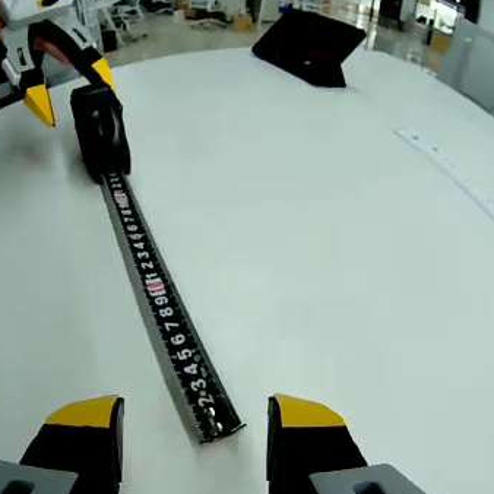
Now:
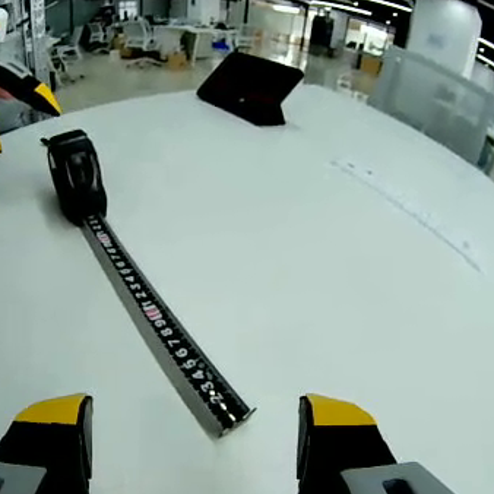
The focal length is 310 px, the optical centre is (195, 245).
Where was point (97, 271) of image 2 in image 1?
[110, 233]
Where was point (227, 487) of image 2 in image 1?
out of view
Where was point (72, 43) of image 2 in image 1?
[133, 2]
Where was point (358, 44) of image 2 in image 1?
[428, 20]
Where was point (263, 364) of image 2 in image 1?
[275, 365]
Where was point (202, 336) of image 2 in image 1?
[209, 321]
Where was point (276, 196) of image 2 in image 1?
[326, 164]
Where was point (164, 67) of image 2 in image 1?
[229, 29]
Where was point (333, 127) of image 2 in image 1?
[398, 97]
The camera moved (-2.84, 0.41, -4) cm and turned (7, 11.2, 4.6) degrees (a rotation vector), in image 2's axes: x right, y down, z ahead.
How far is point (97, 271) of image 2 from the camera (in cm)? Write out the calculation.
In image 1: (110, 233)
Lens distortion: small
With the camera's turn undone = (110, 233) rotated by (-7, -11.2, -4.6) degrees = (40, 282)
Disparity in x = 40 - 97 = -57 px
Pixels from centre = 40 - 195 = -155 px
Depth = (focal length * move right - pixels from centre * move ahead) / disparity = (310 * (-2.84) - (-155) * (-4)) / (-57) = (-880.4 - 620) / (-57) = -1500.4 / (-57) = 26.3 cm
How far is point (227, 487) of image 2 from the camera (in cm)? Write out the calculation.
In image 1: out of view, so can't triangulate
Depth by eye ≈ 14.4 cm
